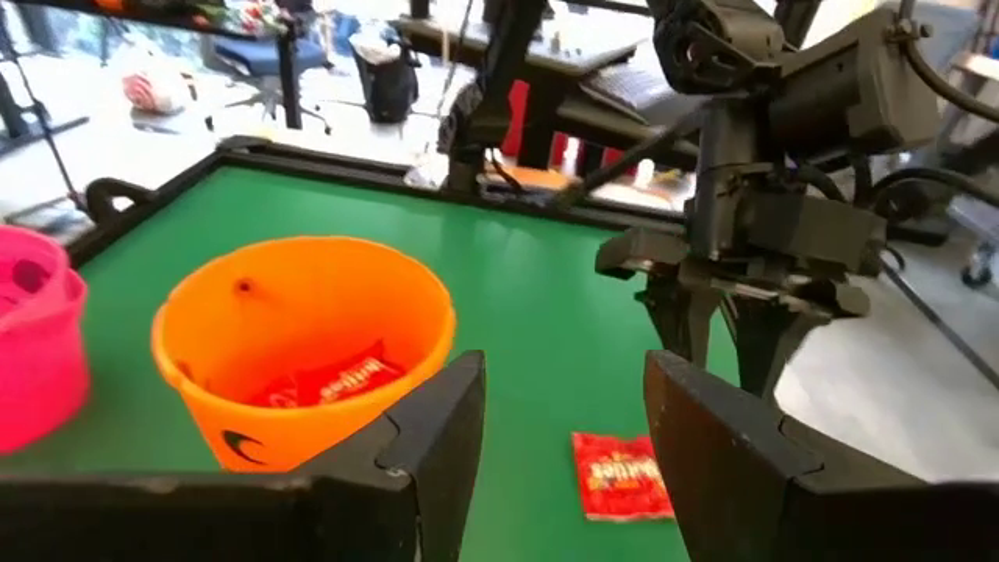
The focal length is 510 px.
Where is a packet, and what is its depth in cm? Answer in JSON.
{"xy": [620, 475], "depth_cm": 40.6}
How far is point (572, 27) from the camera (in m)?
1.219
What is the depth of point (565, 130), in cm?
104.4
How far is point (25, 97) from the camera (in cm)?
242.3
